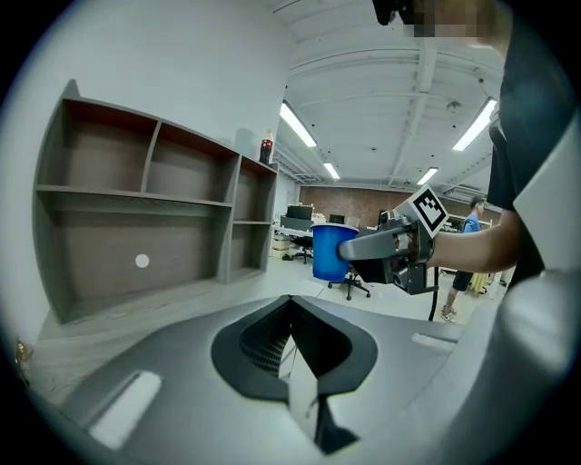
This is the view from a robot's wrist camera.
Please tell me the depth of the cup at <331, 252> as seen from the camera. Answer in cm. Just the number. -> 18.0
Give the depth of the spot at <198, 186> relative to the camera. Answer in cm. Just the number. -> 48.6
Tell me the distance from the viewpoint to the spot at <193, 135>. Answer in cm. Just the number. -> 33.2
